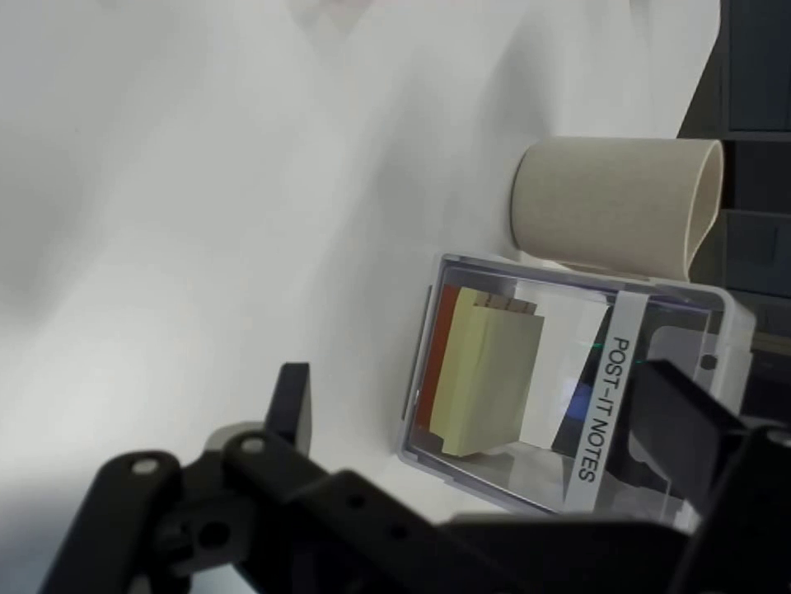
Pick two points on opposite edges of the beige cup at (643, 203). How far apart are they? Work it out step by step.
True size ≈ 12.7 cm
Edge pixels: (512, 189), (717, 212)
Apparent size = √((717 − 512)² + (212 − 189)²) = 206 px
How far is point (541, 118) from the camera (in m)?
0.388
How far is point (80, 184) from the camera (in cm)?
16.5
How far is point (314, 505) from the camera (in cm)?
9.1
